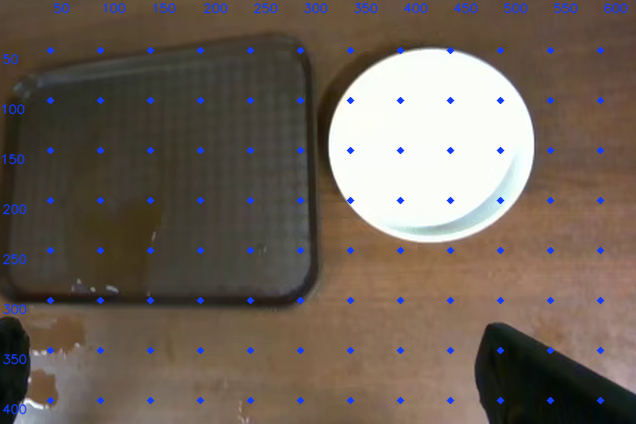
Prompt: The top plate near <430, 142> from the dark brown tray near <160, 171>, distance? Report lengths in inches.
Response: 11.8 inches

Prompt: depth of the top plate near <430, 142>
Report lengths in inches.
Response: 18.7 inches

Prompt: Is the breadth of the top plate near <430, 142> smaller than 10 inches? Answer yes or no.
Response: yes

